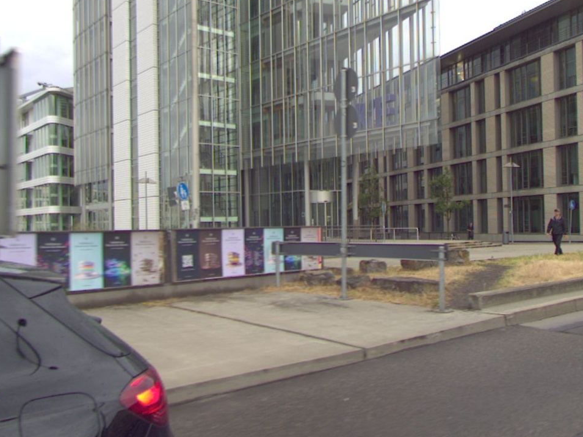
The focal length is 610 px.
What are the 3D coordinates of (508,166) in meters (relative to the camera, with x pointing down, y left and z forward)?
(-4.39, -19.18, 54.04)

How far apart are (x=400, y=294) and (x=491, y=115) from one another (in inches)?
1962

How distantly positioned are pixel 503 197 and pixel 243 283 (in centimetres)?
4839

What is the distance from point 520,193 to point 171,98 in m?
31.0

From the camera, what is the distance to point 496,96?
182 feet

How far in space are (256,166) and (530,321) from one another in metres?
48.0

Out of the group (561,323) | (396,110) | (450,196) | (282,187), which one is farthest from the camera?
(450,196)

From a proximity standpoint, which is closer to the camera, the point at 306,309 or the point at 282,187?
the point at 306,309

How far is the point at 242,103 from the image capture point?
54.7 metres

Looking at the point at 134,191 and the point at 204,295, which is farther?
the point at 134,191

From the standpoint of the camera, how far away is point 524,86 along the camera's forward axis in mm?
52633

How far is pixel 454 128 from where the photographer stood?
62536 mm

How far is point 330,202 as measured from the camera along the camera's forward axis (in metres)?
48.3

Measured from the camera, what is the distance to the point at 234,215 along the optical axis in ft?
161

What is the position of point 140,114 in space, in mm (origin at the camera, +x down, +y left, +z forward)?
(-9064, 13773, 54659)

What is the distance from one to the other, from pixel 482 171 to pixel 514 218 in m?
5.83

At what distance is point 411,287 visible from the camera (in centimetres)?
1037

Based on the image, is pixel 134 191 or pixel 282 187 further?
pixel 134 191

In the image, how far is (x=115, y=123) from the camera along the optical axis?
59.2 m

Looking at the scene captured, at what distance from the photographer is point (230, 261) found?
441 inches

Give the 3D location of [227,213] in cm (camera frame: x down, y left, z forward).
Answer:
(-39, 514, 4835)

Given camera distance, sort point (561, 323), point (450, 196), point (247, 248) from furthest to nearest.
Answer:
point (450, 196) > point (247, 248) > point (561, 323)

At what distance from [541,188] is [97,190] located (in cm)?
4383
